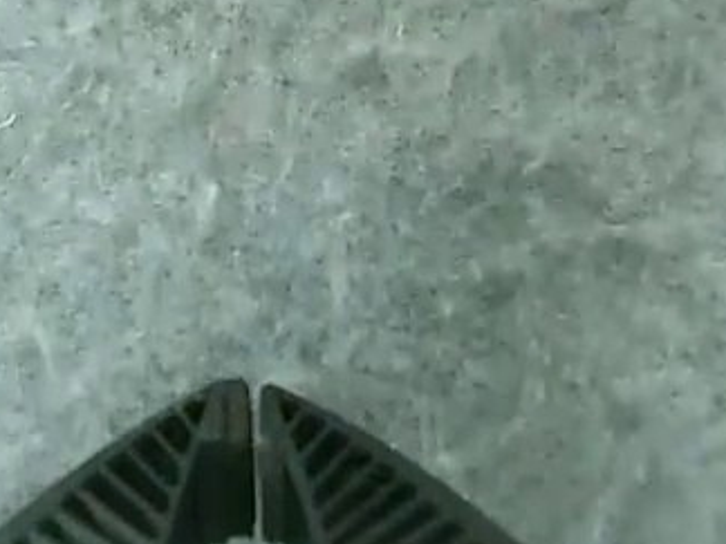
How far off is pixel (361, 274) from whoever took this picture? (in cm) It's 16.0 centimetres away.
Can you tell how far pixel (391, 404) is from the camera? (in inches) Roughly 6.2 inches from the viewpoint.
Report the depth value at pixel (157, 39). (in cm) 16.4 centimetres or so.
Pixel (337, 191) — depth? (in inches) I'd say 6.4 inches.
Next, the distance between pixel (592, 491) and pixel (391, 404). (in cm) About 3.3 centimetres, straight-line.
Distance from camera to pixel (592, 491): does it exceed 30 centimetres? no
